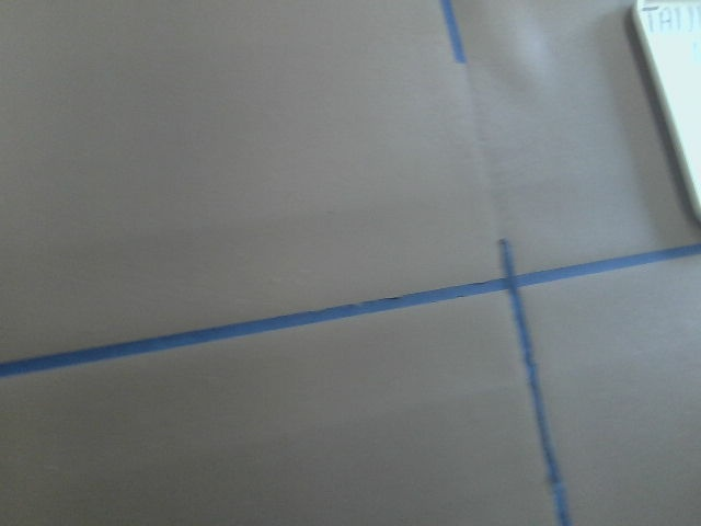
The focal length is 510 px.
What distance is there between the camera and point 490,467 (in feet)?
1.288

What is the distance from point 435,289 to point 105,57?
1.052 feet

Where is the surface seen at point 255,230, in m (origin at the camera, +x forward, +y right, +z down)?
(0.396, -0.074, -0.027)

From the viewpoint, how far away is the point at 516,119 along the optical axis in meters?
0.463

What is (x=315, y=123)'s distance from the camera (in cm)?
42.4

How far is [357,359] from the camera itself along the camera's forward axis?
0.390 m

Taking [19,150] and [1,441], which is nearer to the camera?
[1,441]

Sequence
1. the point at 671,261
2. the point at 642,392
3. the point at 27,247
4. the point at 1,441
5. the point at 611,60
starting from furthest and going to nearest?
the point at 611,60 > the point at 671,261 > the point at 642,392 > the point at 27,247 > the point at 1,441

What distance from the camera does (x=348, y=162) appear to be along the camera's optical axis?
1.385 ft

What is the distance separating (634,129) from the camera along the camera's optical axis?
48.6cm

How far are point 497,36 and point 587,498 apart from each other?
40.9cm

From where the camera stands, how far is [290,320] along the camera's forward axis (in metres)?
0.387

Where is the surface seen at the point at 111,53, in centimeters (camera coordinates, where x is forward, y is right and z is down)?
(40.3, -19.0, -16.9)

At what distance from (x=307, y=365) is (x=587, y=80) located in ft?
1.236

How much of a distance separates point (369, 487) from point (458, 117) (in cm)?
31.4

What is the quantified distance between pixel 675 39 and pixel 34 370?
2.138 ft

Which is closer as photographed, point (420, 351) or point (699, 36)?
point (420, 351)

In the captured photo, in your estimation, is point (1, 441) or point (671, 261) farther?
point (671, 261)

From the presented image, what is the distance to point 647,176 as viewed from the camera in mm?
477

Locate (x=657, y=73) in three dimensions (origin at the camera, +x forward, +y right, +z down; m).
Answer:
(0.498, 0.301, -0.189)

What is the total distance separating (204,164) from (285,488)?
0.816ft

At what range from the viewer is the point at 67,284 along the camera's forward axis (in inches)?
14.24

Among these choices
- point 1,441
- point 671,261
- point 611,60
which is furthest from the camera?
point 611,60
